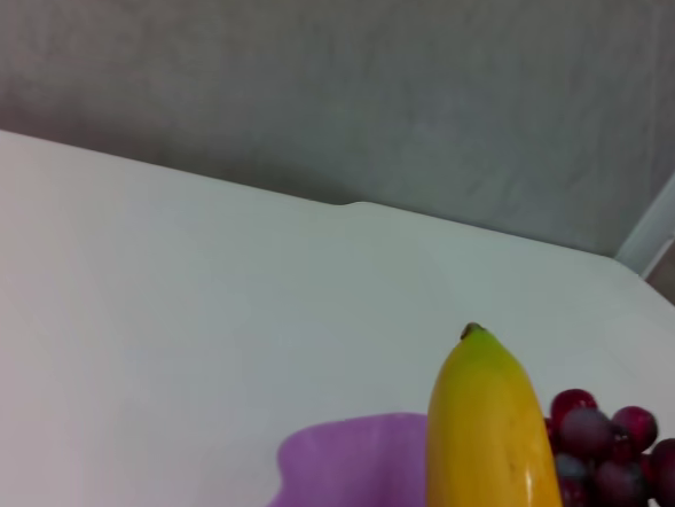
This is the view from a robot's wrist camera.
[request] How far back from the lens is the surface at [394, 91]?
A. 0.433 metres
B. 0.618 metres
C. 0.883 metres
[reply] B.
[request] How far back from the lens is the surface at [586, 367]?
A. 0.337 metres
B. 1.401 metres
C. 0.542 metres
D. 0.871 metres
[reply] C.
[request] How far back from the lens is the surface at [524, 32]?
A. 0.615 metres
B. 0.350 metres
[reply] A.
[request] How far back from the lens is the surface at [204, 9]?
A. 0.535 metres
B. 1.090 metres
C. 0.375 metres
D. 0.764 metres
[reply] A.
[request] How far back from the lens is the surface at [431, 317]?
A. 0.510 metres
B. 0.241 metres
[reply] A.
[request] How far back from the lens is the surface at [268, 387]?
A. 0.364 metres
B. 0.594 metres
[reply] A.
